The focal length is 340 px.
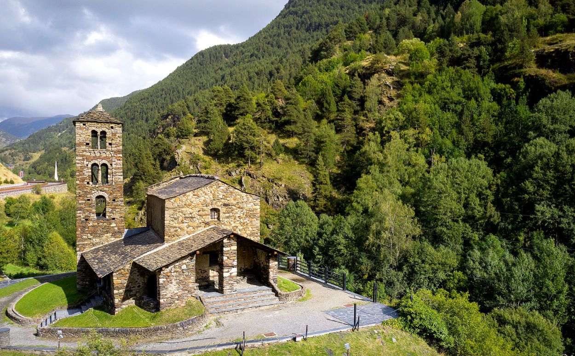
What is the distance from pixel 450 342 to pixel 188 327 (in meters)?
12.0

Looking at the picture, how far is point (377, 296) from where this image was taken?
76.2 ft

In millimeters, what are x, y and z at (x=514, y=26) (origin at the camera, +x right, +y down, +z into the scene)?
(39277, -26264, 58719)

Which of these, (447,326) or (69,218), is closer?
(447,326)

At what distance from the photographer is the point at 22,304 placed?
20234 millimetres

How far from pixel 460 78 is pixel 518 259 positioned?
4086 centimetres

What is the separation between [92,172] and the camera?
2298 cm

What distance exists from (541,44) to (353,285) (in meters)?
53.6

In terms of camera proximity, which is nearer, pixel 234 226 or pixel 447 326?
pixel 447 326

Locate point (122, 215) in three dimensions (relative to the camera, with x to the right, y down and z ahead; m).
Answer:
(-11.02, 2.48, 22.61)

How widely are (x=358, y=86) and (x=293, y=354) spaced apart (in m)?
59.7

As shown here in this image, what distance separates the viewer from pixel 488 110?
50938 mm

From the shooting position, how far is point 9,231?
46750 mm

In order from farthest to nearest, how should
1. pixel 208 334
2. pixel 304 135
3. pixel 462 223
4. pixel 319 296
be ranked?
pixel 304 135 → pixel 462 223 → pixel 319 296 → pixel 208 334

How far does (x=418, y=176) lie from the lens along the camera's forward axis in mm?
42562

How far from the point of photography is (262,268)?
20469 mm

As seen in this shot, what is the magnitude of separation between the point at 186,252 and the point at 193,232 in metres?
3.12

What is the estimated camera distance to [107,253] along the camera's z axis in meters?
20.0

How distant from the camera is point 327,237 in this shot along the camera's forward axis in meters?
33.2

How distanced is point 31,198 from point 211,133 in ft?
144

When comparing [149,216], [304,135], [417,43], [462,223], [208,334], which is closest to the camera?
[208,334]

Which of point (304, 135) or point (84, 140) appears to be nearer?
point (84, 140)

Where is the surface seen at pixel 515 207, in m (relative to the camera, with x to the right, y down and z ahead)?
(22.18, 2.87, 33.03)
